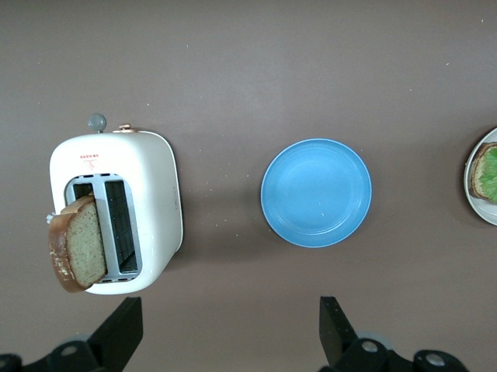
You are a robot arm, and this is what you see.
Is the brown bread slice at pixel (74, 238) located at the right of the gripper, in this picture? No.
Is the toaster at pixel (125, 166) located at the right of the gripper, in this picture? No.
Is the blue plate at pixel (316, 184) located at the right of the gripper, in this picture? Yes.
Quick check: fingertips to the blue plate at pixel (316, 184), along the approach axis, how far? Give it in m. 0.39
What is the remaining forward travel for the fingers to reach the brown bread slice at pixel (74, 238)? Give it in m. 0.18
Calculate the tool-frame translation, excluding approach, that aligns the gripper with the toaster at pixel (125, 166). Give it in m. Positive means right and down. -0.15, -0.07
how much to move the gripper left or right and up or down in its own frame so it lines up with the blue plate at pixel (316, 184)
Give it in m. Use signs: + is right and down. 0.13, -0.04
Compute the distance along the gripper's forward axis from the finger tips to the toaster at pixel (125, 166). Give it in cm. 23
